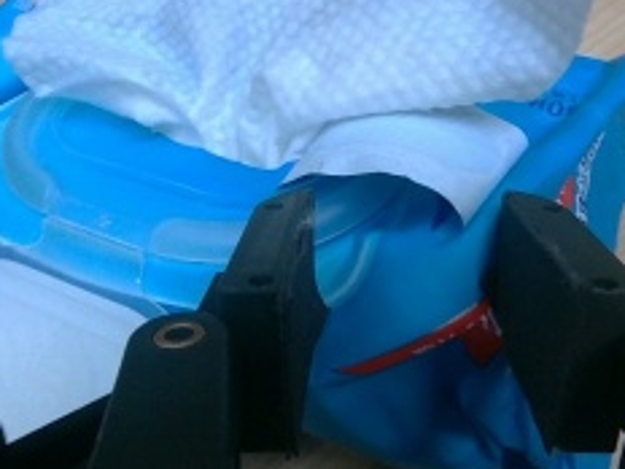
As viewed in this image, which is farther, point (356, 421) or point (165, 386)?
point (356, 421)

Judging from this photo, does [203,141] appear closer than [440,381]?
No

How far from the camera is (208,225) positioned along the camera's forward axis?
0.441 feet

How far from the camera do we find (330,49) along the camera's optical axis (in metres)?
0.129

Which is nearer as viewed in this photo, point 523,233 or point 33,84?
point 523,233

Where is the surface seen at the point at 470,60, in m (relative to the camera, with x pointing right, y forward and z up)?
(0.031, 0.113, 0.034)

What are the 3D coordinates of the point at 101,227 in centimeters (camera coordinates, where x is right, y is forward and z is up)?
(-4.9, 14.0, 0.2)

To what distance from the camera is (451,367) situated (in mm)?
104

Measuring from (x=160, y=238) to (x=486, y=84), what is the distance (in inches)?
3.08

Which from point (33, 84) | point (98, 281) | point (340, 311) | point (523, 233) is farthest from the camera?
point (33, 84)

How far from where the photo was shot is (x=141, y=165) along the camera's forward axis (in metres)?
0.149

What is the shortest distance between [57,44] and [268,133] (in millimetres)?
64

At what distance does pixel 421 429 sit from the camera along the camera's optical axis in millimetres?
105

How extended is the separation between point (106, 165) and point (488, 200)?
0.316ft

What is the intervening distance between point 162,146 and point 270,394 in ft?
0.296

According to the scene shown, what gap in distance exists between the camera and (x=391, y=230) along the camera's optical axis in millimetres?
111

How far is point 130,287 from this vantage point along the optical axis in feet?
0.432

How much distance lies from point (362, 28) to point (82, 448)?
0.323 ft

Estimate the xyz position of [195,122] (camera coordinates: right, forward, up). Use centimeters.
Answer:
(-2.9, 14.7, 2.8)

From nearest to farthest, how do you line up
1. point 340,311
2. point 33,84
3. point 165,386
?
point 165,386 < point 340,311 < point 33,84

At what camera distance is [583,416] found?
0.077 meters

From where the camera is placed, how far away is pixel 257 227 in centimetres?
9.3
